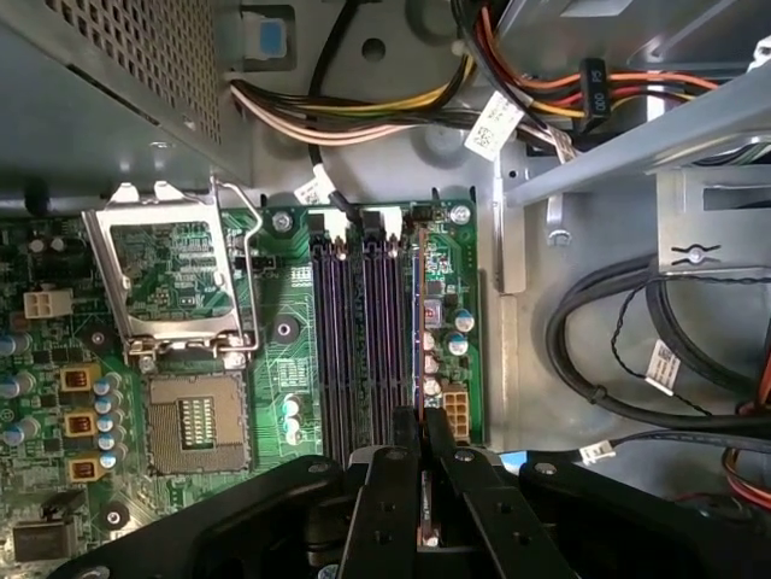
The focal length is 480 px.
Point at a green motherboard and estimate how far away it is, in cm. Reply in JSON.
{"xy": [283, 327], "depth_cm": 19.3}
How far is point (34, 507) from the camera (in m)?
0.194
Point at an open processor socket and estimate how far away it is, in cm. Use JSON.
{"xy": [199, 422], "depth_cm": 19.4}
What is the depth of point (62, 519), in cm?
19.4
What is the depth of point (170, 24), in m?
0.120
